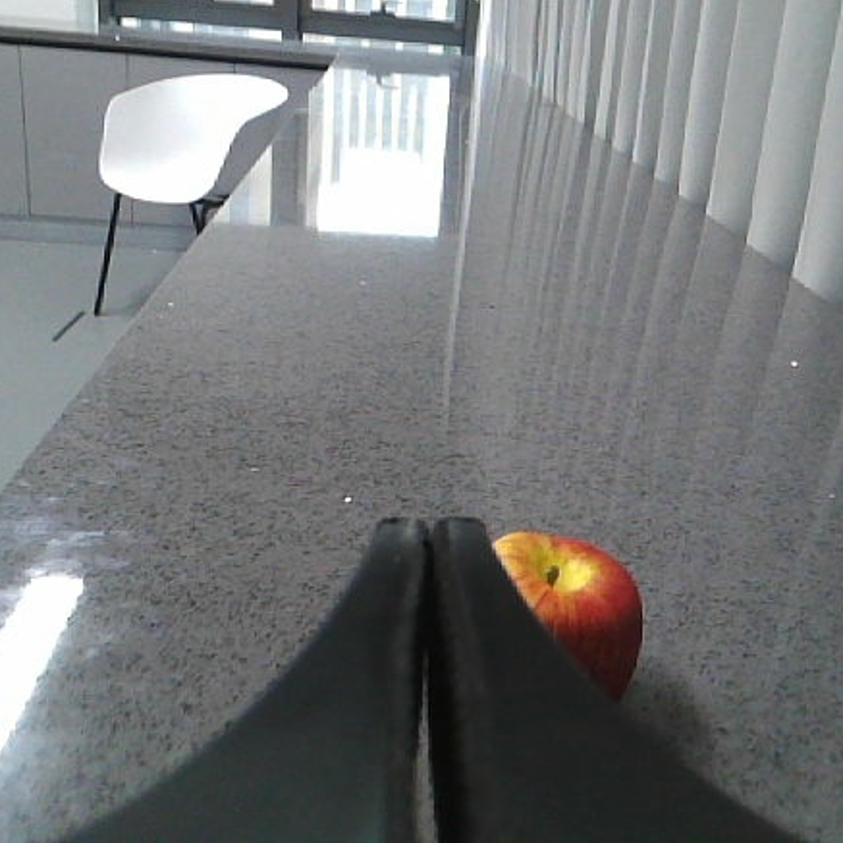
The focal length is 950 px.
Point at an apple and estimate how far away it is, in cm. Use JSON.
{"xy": [581, 593], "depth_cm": 35.3}
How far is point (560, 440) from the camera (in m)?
0.627
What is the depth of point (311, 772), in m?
0.068
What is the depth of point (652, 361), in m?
0.780
